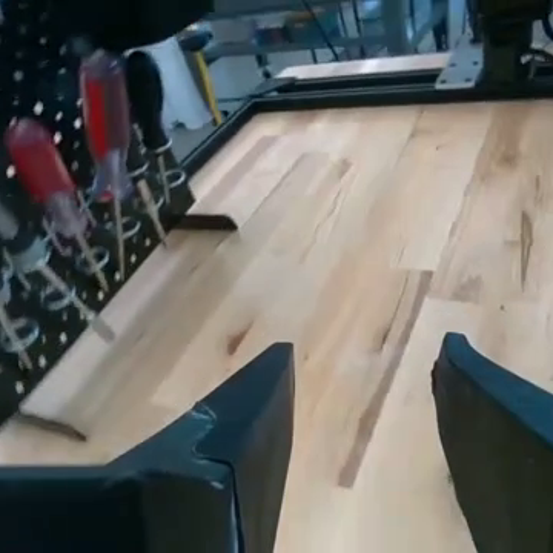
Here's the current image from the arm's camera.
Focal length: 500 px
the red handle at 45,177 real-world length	50 millimetres.
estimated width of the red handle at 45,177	26 millimetres.
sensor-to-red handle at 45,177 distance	308 millimetres.
